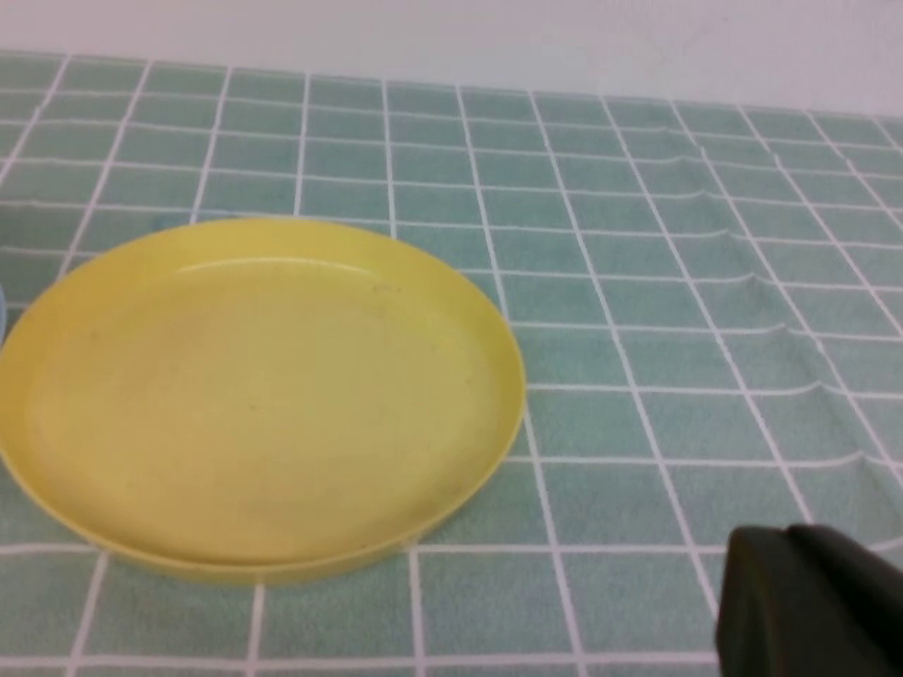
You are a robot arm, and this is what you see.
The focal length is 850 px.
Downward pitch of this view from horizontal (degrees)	40 degrees
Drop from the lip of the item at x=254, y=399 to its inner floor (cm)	1.5 centimetres
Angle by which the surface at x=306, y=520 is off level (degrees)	1 degree
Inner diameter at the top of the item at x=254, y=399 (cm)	18.2 centimetres
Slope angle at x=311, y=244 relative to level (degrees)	47 degrees
